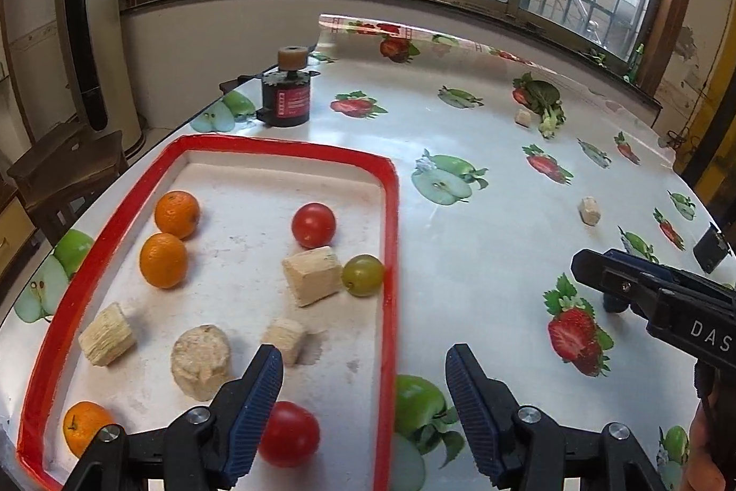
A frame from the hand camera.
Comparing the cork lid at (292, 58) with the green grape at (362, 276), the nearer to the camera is the green grape.
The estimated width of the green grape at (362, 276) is 2.7 centimeters.
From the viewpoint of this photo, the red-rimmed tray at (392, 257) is 20.7 centimeters away.
